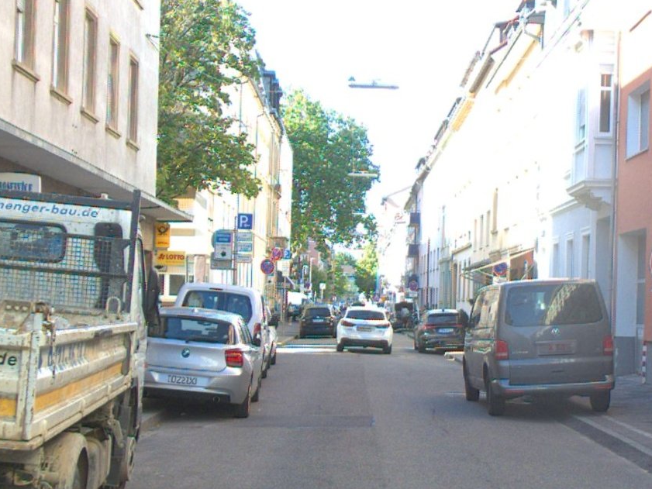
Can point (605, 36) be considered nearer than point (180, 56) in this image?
Yes

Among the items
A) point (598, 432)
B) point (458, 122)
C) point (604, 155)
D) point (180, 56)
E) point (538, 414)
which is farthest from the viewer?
point (458, 122)

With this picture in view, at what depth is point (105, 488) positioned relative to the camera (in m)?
8.37

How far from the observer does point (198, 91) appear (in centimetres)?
4839

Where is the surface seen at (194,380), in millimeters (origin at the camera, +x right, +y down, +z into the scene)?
(-1763, 1751, 16971)

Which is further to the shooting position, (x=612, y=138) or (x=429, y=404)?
(x=612, y=138)

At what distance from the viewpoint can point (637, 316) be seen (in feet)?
91.4

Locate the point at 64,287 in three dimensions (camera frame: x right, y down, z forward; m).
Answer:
(-1.91, 0.30, 9.30)

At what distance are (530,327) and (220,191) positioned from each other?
96.9ft

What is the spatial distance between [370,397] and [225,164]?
25.0 metres

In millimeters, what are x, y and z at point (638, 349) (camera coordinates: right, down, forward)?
(7052, 2265, 27791)

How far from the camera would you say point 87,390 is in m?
6.33

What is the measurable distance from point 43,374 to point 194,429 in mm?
11570

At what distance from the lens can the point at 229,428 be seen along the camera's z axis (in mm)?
16303

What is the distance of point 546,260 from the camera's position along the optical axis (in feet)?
131

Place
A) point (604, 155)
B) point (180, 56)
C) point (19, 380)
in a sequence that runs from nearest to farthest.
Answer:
point (19, 380) → point (604, 155) → point (180, 56)

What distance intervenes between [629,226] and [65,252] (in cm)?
1992

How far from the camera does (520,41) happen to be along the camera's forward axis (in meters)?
44.0

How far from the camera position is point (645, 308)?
28.0m

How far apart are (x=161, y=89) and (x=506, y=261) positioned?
52.6 feet

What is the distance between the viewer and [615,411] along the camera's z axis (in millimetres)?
18476

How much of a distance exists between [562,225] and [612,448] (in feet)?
73.2

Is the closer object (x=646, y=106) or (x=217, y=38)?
(x=646, y=106)
